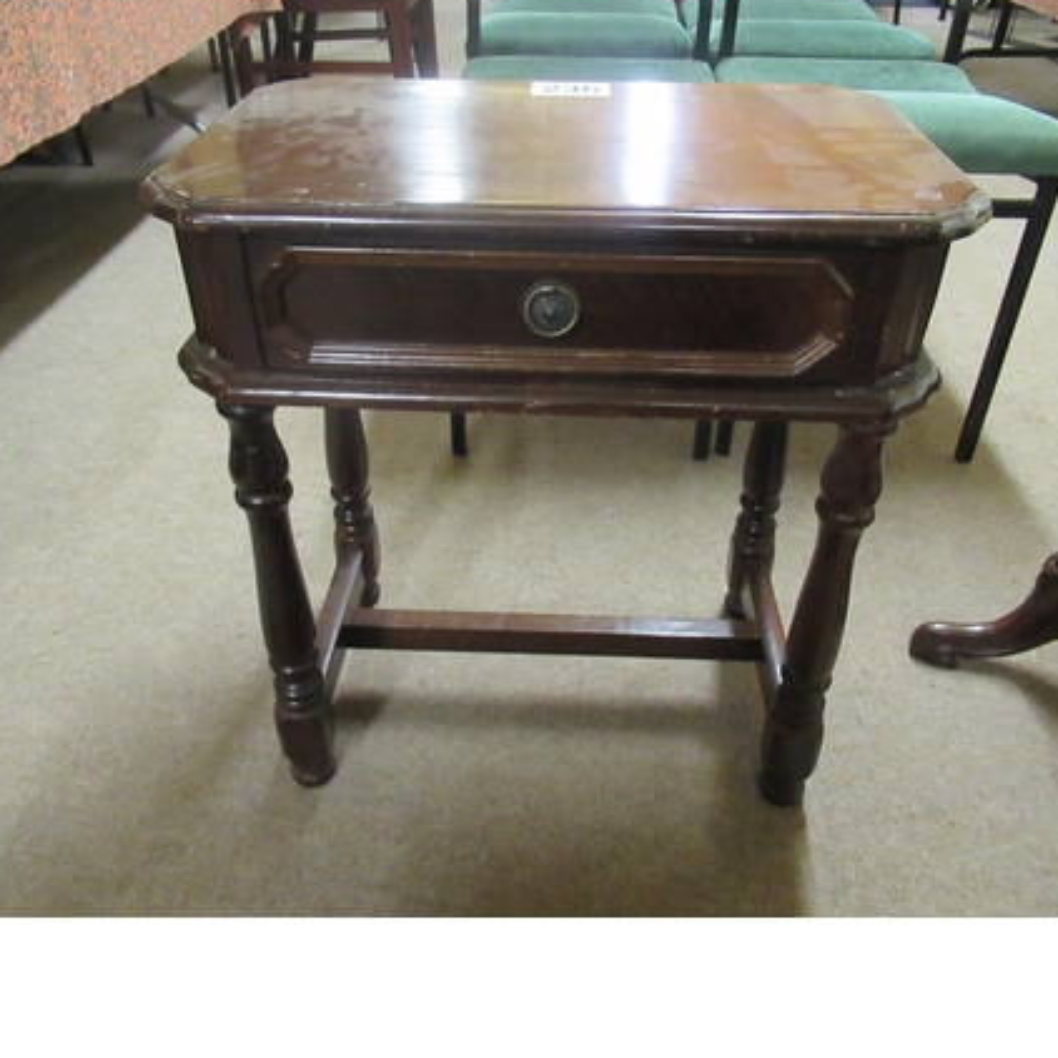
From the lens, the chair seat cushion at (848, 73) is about 1593 mm away.
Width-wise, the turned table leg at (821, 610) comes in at 37 mm.
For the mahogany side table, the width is 488 mm.
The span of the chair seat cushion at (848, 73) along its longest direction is 337 mm.
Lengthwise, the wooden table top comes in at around 562 mm.
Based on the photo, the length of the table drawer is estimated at 397 mm.
